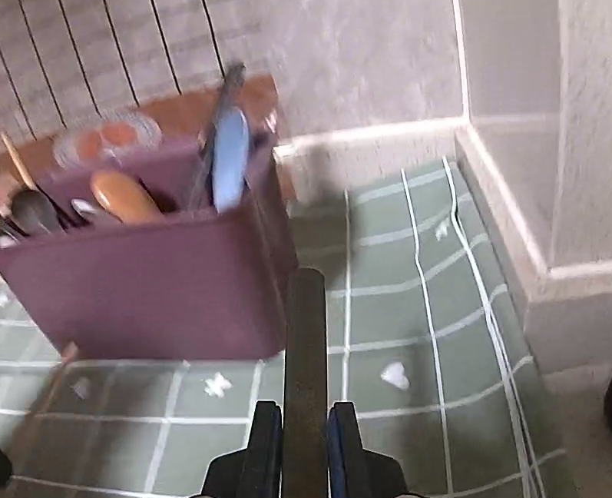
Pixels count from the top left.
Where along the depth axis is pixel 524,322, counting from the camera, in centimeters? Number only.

20.3

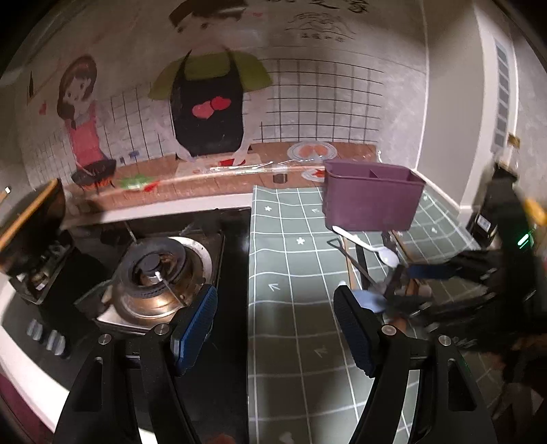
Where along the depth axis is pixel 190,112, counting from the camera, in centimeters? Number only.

37.6

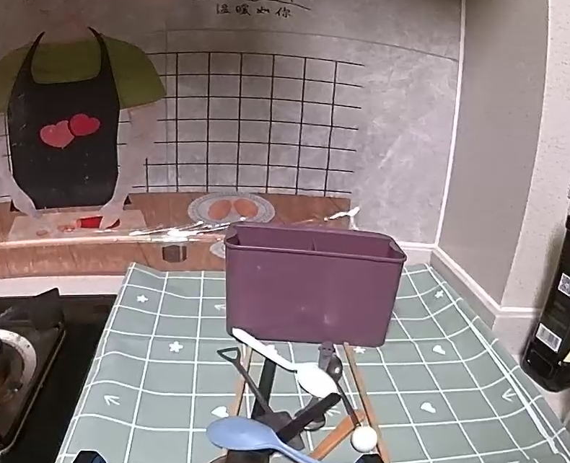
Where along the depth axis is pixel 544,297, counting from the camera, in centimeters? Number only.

48.5

